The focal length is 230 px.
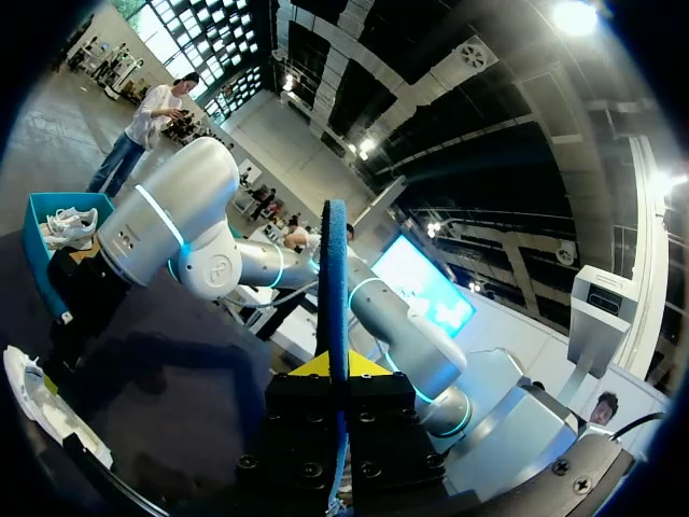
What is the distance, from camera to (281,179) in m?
7.759

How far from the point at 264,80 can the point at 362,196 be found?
20.986 feet

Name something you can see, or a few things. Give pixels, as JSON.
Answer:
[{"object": "ceiling lamp", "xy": [576, 16]}]

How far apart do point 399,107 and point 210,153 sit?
234.50 inches

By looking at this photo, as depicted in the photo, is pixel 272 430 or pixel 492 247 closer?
pixel 272 430

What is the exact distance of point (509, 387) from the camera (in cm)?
35.1

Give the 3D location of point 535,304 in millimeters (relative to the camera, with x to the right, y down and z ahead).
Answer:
(6817, 1435, 5811)

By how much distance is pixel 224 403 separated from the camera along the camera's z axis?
0.503 m

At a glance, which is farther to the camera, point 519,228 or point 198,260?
point 519,228

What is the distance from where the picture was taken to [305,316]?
3829 mm

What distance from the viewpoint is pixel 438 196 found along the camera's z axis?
656.1cm

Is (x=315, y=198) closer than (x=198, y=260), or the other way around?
(x=198, y=260)

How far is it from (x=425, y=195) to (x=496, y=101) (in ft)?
14.445

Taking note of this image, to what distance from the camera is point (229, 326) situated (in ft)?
2.829

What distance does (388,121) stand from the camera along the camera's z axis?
5342 millimetres

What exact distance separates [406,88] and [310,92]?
4108 millimetres

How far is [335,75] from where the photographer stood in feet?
15.511

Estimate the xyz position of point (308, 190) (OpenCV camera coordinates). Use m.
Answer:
(-1.253, -2.686, 7.965)
